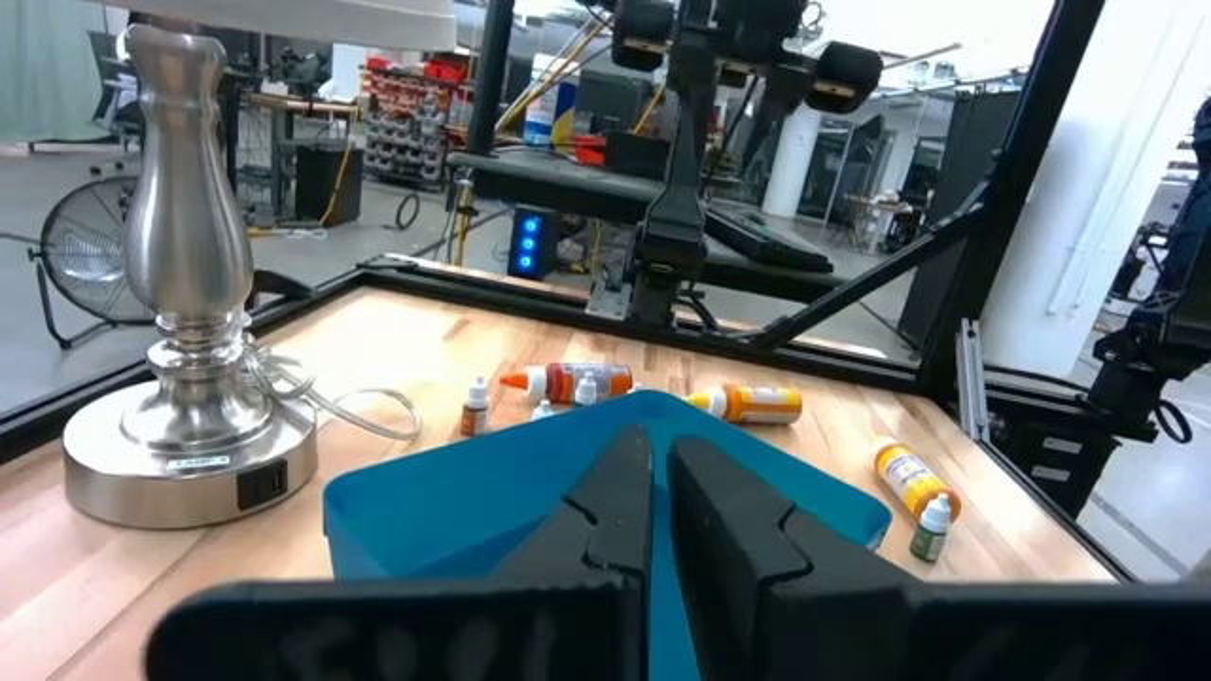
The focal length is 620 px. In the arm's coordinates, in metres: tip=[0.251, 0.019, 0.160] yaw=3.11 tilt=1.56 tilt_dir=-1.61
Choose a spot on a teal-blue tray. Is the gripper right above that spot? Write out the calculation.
Teal-blue tray: pixel (430, 511)
Where the gripper would land: below the image
Gap right in the image: about -0.081 m
Gap up in the image: about 0.184 m
Image right, in the arm's axes = (cos(yaw), sin(yaw)) = (cos(3.11), sin(3.11)) = (-1.000, 0.032)
Image up, in the arm's axes = (-sin(yaw), cos(yaw)) = (-0.032, -1.000)
Move = gap right * image right + gap up * image up = -0.081 * (-1.000, 0.032) + 0.184 * (-0.032, -1.000) = (0.075, -0.187) m
New position = tip + move = (0.251, 0.019) + (0.075, -0.187) = (0.326, -0.168) m
Length of the move = sqrt(0.075^2 + (-0.187)^2) = 0.201 m
Lined up (within 0.02 m)? 0.201 >= 0.02, so no
